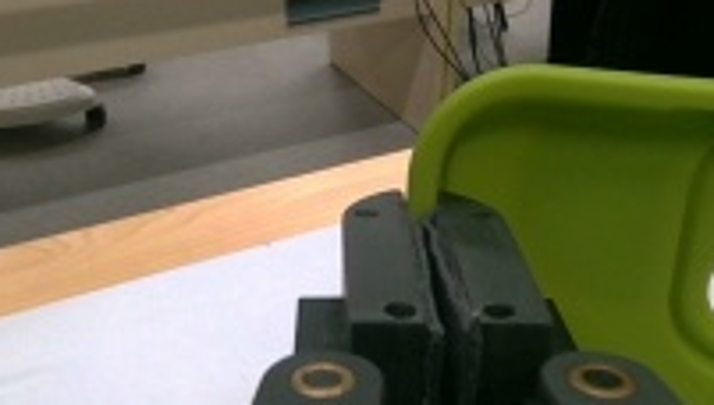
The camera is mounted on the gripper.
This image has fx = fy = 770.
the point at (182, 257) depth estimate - 0.48 metres
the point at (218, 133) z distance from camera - 1.94 metres
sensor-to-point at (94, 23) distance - 1.41 metres
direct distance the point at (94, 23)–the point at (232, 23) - 0.27 metres
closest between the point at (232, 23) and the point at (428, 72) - the point at (232, 23)
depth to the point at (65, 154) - 1.84 metres
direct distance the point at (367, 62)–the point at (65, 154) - 0.82 metres
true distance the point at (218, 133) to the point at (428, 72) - 0.54 metres
